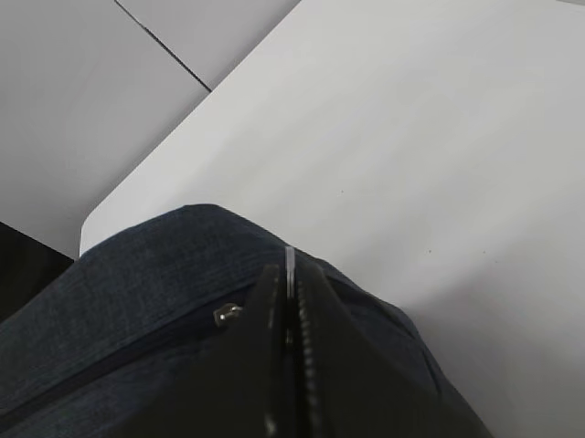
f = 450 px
the depth at the spot at pixel (218, 99)?

The camera is 75.1 cm from the spot at pixel (218, 99).

Estimate depth: the spot at pixel (546, 130).

31.6 cm, roughly.

whats closer to the camera the spot at pixel (193, 179) or the spot at pixel (489, 213)

I'd say the spot at pixel (489, 213).

Give the depth of the spot at pixel (83, 165) relative to the camera.

Roughly 80.1 cm from the viewpoint.

What is the true 3D distance from the spot at pixel (489, 223) to the spot at pixel (437, 346)?

Somewhere around 9.0 cm.

Please tell me the depth of the spot at pixel (437, 346) as seen from the camera.

Its depth is about 27.6 cm.

Calculate the distance from the spot at pixel (546, 130) to the spot at pixel (489, 213).

Somewhere around 7.3 cm.

